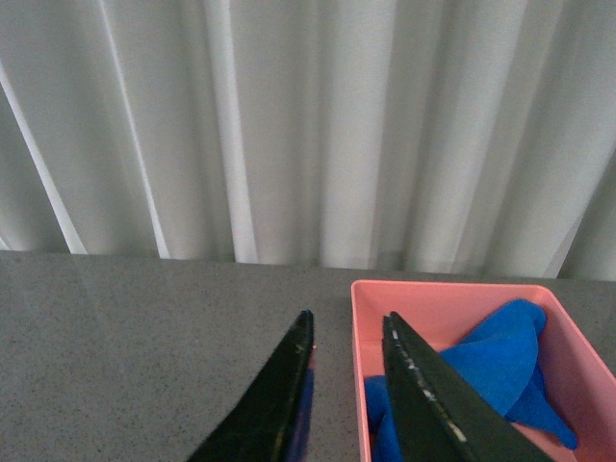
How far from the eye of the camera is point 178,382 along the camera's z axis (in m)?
0.482

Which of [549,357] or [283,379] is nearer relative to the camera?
[283,379]

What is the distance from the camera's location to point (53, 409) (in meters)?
0.448

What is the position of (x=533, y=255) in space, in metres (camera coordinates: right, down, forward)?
(0.378, 0.033, 0.639)

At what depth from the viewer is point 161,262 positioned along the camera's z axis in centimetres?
70.2

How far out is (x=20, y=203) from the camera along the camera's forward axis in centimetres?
68.0

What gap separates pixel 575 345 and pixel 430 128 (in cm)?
34.1

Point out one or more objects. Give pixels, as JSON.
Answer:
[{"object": "salmon-pink bin", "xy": [423, 292]}]

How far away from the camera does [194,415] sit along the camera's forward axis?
44.5cm

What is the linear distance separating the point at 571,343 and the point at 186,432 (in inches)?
17.56

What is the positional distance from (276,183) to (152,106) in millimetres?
210

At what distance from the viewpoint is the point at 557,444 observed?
41.6 cm

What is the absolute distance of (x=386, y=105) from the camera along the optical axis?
523mm

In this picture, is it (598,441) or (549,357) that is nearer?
(598,441)

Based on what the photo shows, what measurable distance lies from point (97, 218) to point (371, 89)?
20.40 inches

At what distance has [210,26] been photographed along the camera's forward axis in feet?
1.631

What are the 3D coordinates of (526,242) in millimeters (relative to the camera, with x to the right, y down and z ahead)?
(365, 11, 636)

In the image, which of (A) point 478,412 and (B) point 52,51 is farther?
(B) point 52,51
